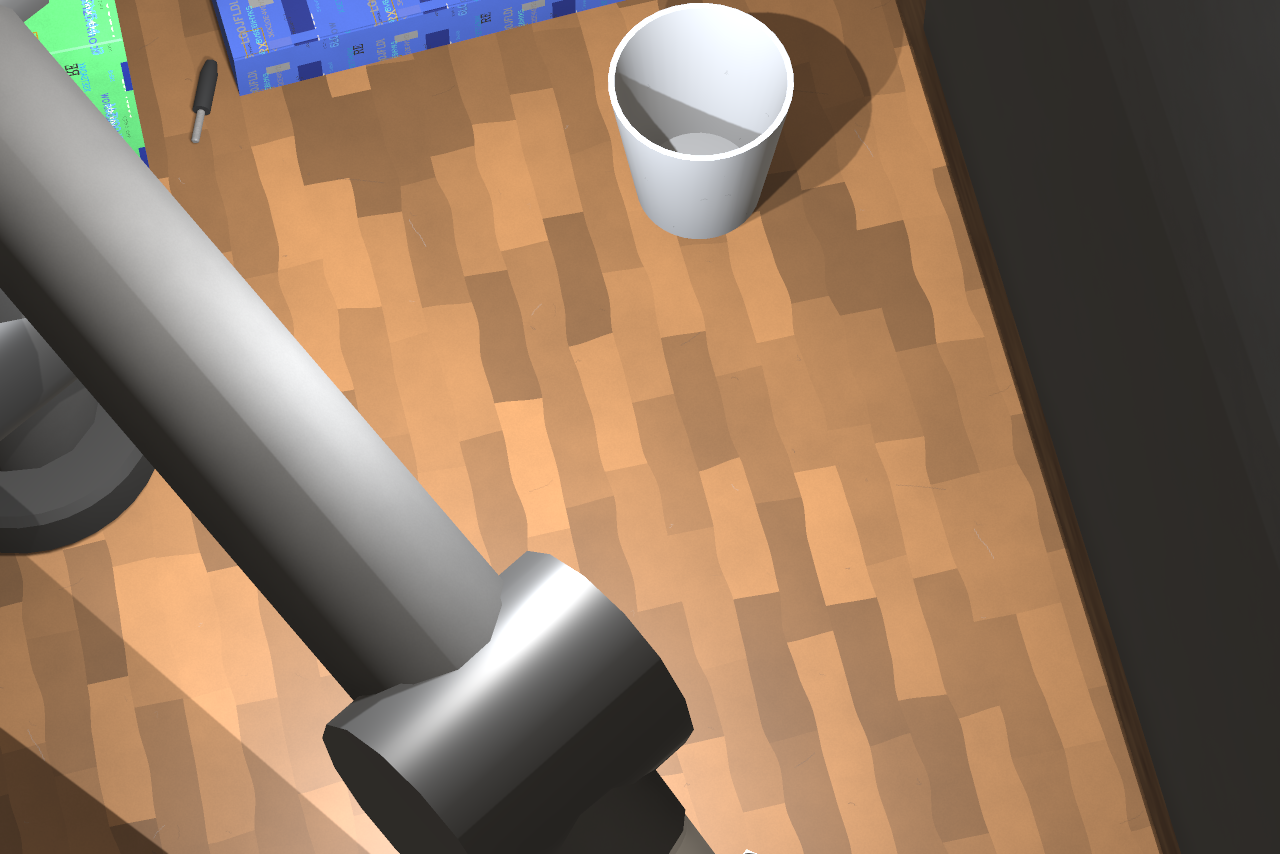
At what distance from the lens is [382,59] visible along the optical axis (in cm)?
206.5

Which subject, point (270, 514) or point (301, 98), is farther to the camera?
point (301, 98)

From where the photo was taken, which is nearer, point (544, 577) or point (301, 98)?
point (544, 577)

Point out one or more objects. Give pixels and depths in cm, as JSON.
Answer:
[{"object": "cup", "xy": [700, 108], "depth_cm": 202.7}]

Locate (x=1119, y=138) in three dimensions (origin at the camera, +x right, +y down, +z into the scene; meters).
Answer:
(0.280, -0.169, 2.419)

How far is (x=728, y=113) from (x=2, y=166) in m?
0.500

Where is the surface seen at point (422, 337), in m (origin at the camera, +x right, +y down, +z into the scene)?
(-0.105, -0.043, 1.994)

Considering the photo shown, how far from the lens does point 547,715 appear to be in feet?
5.261

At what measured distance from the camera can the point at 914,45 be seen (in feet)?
9.630

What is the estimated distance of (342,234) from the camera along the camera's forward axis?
2.021 m

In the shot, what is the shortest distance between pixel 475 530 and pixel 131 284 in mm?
365

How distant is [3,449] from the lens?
190.3 centimetres

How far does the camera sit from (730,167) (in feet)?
6.367

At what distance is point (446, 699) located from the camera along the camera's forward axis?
5.257 feet

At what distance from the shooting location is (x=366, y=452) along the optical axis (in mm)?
1631

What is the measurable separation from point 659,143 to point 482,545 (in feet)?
0.761

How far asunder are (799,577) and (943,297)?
0.545ft

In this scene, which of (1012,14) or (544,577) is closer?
(544,577)
